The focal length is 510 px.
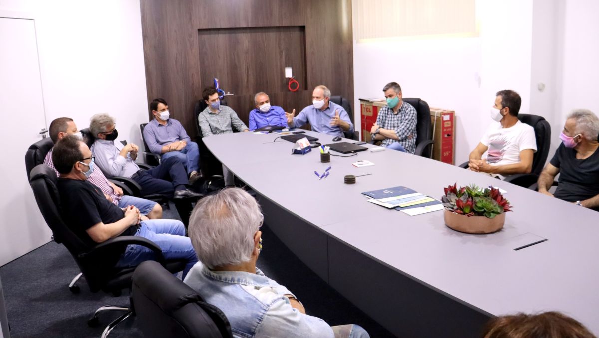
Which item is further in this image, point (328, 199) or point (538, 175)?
point (538, 175)

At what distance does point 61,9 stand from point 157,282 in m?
4.27

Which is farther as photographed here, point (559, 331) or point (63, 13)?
point (63, 13)

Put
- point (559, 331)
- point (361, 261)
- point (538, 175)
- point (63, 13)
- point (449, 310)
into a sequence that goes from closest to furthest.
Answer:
point (559, 331), point (449, 310), point (361, 261), point (538, 175), point (63, 13)

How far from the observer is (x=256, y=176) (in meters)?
3.64

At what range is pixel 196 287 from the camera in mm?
1610

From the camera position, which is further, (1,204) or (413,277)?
(1,204)

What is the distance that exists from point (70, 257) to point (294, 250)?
192cm

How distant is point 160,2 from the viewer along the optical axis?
627 cm

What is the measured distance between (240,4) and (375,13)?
1.78 metres

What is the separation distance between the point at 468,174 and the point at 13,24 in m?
3.79

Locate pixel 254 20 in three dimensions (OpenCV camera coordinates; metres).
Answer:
(-0.60, -1.98, 6.83)

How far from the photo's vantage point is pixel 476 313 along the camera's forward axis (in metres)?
2.22

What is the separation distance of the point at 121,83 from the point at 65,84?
97 cm

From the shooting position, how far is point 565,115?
4.58m

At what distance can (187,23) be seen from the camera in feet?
21.2

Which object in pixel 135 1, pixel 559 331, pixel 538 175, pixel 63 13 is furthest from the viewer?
pixel 135 1

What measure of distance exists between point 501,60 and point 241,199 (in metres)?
3.95

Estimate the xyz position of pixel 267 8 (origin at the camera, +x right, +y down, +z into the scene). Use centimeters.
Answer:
(-43, -215, 687)

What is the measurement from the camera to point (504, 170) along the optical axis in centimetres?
398

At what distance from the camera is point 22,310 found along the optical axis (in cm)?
340

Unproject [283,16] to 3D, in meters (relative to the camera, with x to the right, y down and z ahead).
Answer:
(-0.22, -2.08, 7.00)

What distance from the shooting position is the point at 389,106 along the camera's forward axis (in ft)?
17.5
